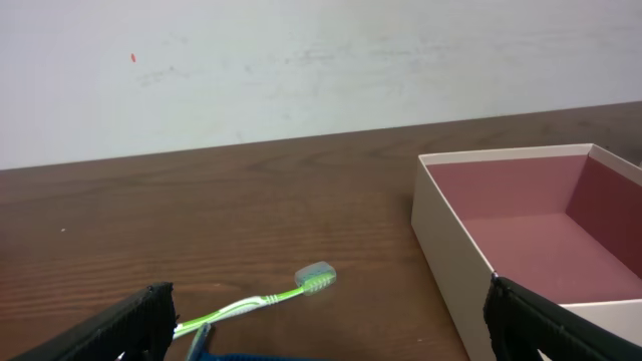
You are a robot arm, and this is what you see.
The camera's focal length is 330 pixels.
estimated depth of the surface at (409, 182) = 47 cm
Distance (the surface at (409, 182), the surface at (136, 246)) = 36 cm
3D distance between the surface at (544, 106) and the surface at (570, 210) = 39 cm
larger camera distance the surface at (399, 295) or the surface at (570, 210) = the surface at (570, 210)
